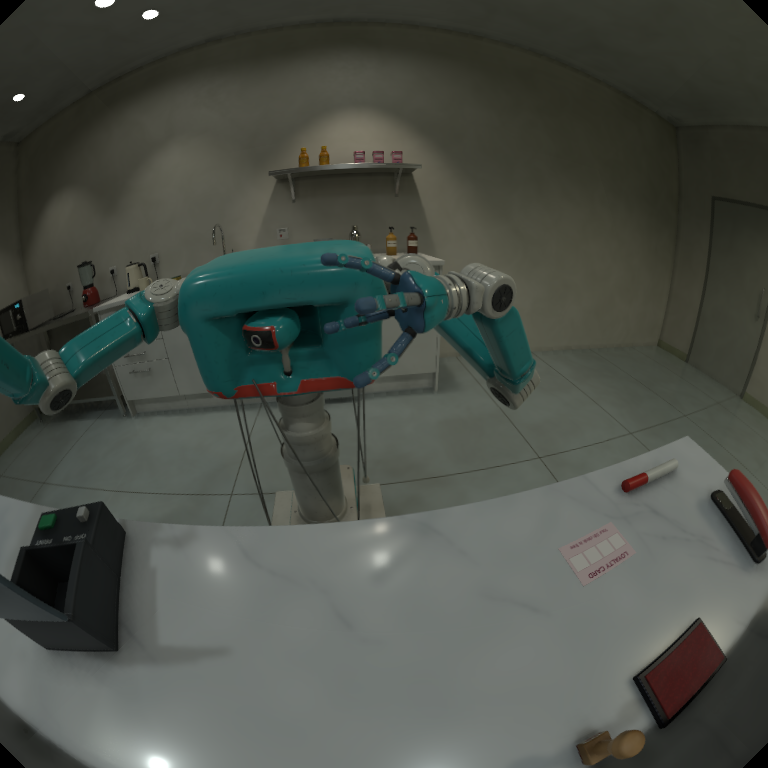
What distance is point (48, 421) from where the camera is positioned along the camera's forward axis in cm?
182.4

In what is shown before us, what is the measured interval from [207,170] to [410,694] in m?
2.777

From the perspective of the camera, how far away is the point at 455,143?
1.910 metres

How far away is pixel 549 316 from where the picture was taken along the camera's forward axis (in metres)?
2.709

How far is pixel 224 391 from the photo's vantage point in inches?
25.21

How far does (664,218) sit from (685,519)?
412.5cm

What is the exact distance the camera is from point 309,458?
0.825 meters

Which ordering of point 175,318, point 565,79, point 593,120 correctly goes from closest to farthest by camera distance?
point 175,318, point 565,79, point 593,120

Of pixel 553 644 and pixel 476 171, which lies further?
pixel 476 171

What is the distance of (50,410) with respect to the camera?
345 mm

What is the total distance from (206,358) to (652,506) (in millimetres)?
816

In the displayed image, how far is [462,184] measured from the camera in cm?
207.8

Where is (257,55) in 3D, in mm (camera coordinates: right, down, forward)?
(-963, -2502, 1327)

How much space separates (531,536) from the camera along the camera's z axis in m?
0.298

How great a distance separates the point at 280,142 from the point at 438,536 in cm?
253.5

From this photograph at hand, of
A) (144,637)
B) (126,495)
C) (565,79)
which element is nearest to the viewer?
(144,637)

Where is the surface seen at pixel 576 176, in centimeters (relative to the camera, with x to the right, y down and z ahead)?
(176.0, -189.7, 208.2)

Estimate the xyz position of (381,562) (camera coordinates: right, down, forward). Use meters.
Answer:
(-0.003, 0.181, 0.286)

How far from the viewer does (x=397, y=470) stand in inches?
60.12

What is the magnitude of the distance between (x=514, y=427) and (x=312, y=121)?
8.334 ft

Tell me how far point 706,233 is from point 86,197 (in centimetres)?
629.3

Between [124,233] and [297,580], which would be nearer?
[297,580]

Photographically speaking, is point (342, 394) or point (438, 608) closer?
point (438, 608)
